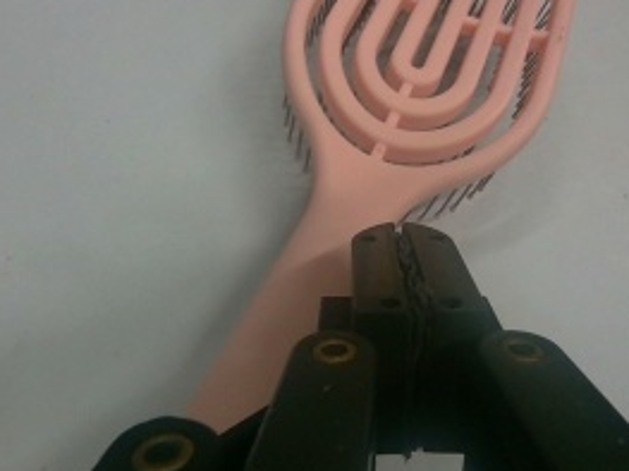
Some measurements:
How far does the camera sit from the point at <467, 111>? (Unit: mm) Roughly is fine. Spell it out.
one hundred forty-one millimetres

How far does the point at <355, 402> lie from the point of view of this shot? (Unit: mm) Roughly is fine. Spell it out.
sixty-two millimetres

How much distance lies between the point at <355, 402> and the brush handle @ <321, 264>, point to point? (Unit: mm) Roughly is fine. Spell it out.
forty millimetres

